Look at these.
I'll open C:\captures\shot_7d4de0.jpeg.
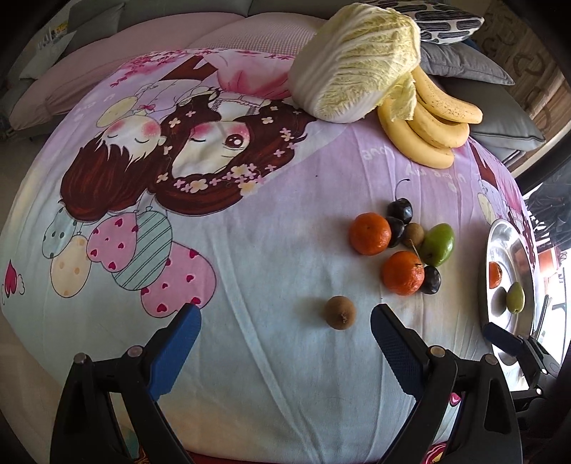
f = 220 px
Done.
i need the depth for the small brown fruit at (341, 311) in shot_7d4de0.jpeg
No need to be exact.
Approximately 155 mm.
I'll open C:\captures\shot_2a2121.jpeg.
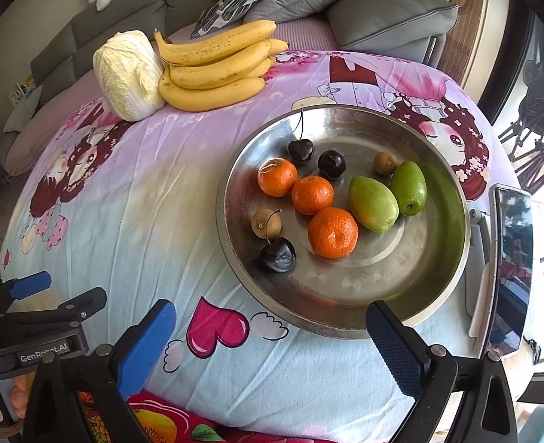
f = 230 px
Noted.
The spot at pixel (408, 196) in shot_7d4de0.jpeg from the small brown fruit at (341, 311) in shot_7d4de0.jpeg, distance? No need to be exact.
Around 166 mm.
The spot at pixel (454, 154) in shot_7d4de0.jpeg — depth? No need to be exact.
Close to 284 mm.
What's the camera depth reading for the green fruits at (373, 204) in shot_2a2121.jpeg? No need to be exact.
That's 174 mm.
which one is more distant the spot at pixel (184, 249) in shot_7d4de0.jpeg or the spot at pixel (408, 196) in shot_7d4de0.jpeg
The spot at pixel (408, 196) in shot_7d4de0.jpeg is the farther one.
